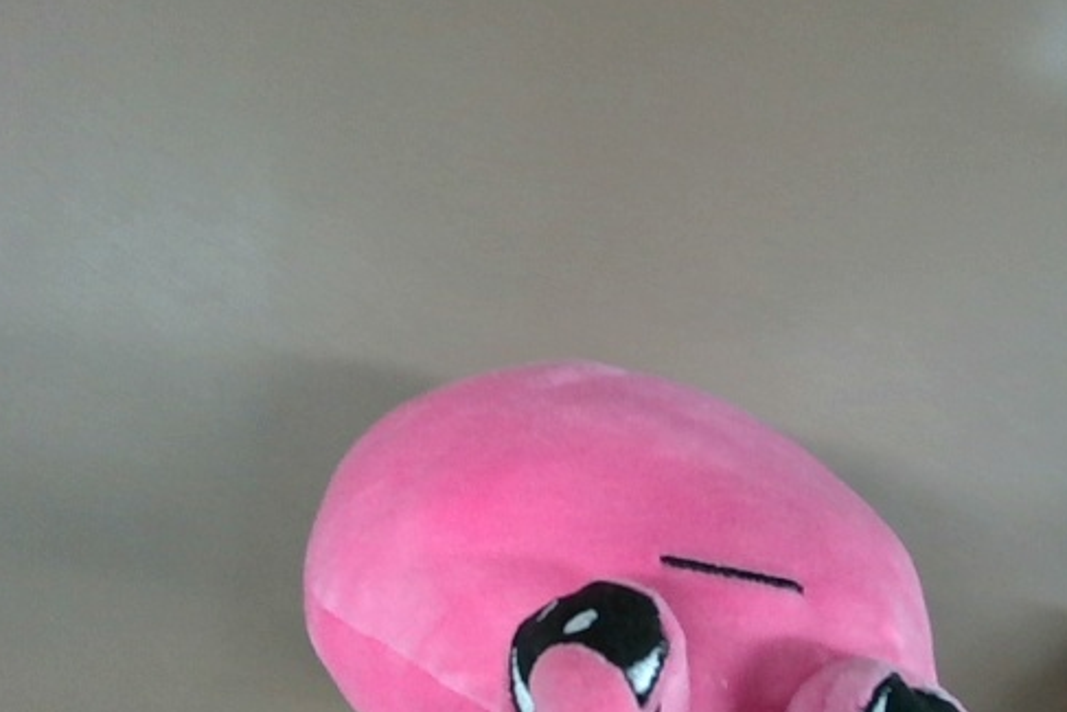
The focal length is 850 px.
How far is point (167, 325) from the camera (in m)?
0.395
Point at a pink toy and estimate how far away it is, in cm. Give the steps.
Position in the image: (581, 550)
Edges: (321, 655), (929, 633)
Span in the image = √((929 - 321)² + (655 - 633)²) = 608 px
Real span ≈ 14.6 cm
Distance from the camera = focal length × real span / span in the image = 850 × 14.6 / 608 = 20.4 cm
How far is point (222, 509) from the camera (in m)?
0.406
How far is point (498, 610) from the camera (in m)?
0.181
